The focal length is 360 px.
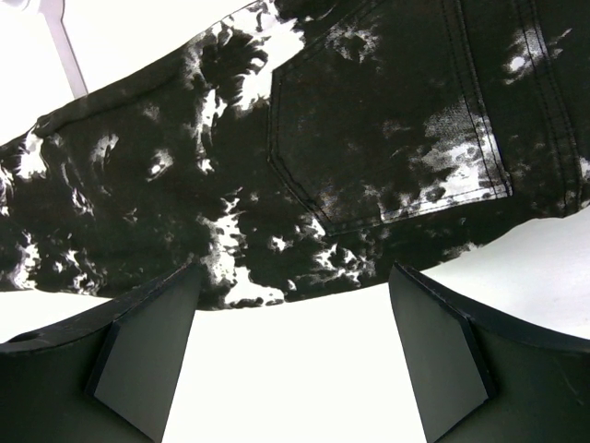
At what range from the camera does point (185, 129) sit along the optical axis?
1.015 ft

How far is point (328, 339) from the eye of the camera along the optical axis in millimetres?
320

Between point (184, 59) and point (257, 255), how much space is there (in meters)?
0.171

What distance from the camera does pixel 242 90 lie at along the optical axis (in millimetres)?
286

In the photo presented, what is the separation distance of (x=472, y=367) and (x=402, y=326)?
0.050 metres

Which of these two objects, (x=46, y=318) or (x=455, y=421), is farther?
(x=46, y=318)

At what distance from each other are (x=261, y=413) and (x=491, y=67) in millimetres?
350

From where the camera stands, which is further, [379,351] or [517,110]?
[379,351]

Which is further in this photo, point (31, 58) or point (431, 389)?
point (31, 58)

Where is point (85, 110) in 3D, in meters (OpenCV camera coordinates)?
(-0.195, -0.104, 0.340)

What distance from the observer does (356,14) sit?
0.252 meters

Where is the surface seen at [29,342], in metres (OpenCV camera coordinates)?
(-0.050, 0.023, 0.068)

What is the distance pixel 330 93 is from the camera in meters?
0.264

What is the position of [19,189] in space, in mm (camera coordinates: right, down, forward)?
(-312, -35, 412)

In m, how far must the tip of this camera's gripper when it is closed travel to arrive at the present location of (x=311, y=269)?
0.139

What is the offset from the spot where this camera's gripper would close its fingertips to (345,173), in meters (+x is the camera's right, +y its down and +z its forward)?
(0.039, -0.055, 0.119)

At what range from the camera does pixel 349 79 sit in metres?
0.258

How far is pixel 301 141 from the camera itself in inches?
10.90

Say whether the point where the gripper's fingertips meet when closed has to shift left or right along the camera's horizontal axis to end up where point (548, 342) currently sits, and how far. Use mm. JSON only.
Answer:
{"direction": "right", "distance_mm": 47}

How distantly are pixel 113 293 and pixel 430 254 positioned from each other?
1.016 ft

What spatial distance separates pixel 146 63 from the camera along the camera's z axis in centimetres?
35.3

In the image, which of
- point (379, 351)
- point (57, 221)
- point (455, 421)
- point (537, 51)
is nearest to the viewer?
point (455, 421)

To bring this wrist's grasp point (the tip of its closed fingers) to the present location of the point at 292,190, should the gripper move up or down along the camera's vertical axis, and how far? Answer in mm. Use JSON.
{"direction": "up", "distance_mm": 44}

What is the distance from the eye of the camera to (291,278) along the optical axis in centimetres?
29.2

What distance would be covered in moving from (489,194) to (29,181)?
0.454 m

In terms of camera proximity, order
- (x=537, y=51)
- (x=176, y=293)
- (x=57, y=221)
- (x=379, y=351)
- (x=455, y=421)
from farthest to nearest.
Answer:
(x=57, y=221)
(x=379, y=351)
(x=537, y=51)
(x=176, y=293)
(x=455, y=421)
